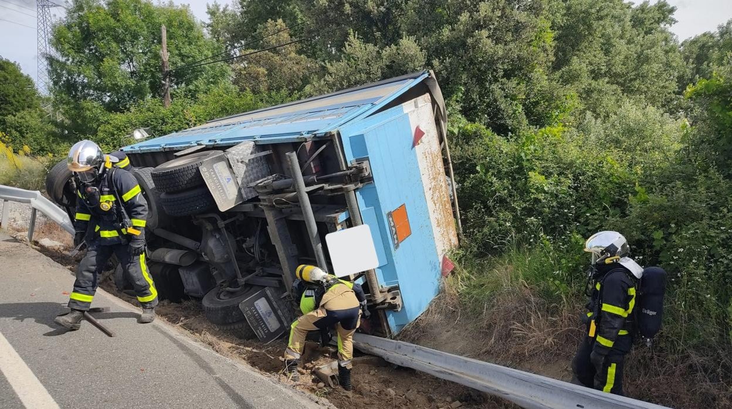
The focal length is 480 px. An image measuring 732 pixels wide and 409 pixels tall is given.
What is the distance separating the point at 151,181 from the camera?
5.44 metres

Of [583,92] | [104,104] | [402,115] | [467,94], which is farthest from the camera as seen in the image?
[104,104]

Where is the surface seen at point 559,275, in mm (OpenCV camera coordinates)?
(1823, 667, 4512)

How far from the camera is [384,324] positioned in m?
4.58

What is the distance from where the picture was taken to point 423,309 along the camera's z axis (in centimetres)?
489

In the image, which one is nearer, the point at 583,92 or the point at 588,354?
the point at 588,354

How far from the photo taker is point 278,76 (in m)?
21.3

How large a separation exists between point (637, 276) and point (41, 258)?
6695 millimetres

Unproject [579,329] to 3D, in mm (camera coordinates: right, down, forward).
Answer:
(1833, 1074, 4102)

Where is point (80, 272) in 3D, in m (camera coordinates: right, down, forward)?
(-2.57, 0.62, 4.31)

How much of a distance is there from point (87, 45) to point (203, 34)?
4.32 m

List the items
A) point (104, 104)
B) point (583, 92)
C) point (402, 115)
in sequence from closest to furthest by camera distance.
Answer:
point (402, 115) < point (583, 92) < point (104, 104)

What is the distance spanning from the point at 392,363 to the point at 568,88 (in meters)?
7.69

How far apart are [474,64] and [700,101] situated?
16.0ft

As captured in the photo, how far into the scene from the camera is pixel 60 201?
6129mm

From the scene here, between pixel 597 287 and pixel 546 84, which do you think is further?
pixel 546 84

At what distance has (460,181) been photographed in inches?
269

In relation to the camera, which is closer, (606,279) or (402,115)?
(606,279)

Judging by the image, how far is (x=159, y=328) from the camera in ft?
14.1

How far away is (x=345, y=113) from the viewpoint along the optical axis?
464 centimetres

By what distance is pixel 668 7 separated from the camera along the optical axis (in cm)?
2595

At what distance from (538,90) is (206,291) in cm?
724

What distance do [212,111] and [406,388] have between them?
12208mm
